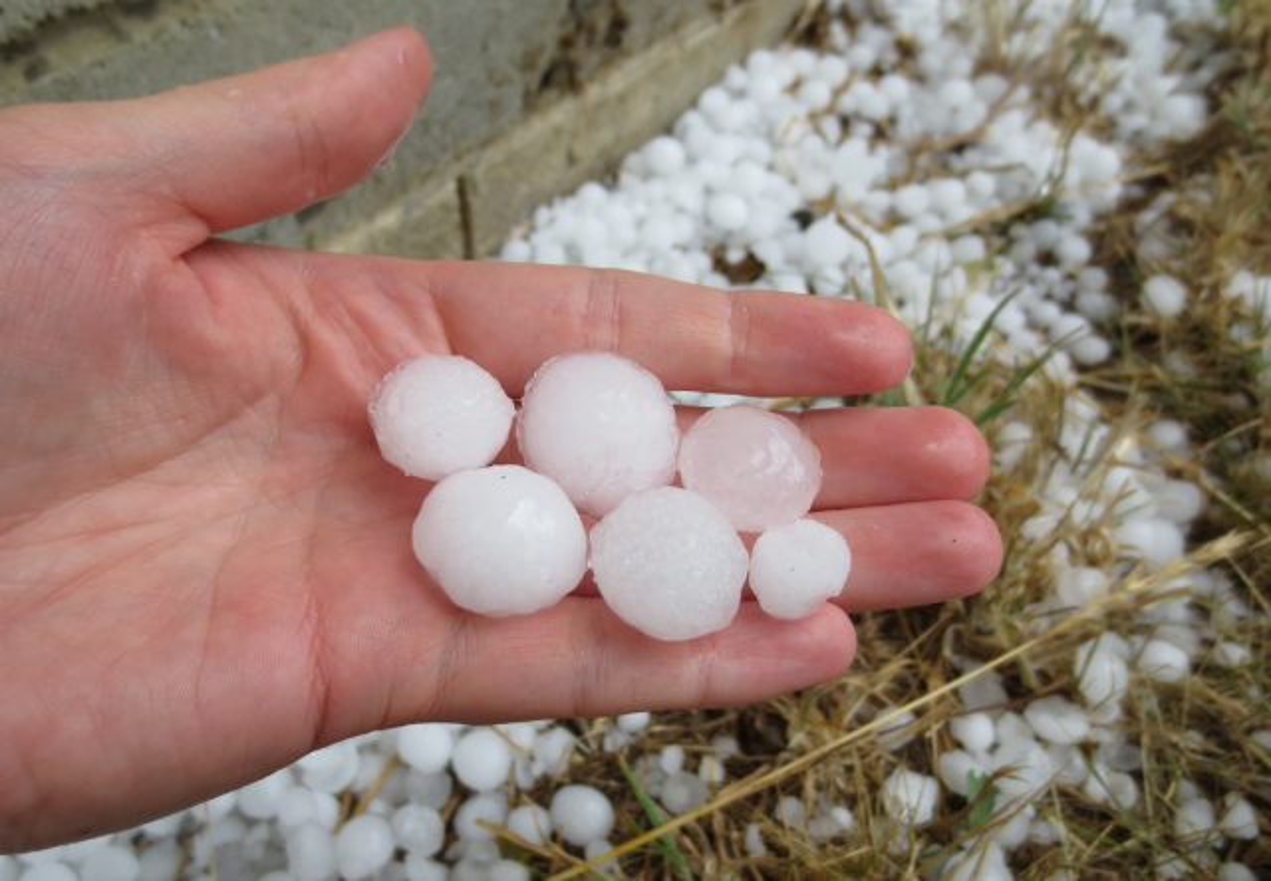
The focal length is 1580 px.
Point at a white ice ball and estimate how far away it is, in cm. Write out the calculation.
Position in the image: (501, 540)
Edge pixels: (418, 518), (584, 564)
Size in pixels = √((584 − 418)² + (564 − 518)²) = 172 px
Real size ≈ 2.4 cm
Depth = focal length × real size ÷ size in pixels = 1580 × 2.4 ÷ 172 = 22.0 cm
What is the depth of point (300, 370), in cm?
24.0
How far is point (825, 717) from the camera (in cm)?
26.0
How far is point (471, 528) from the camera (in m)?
0.22
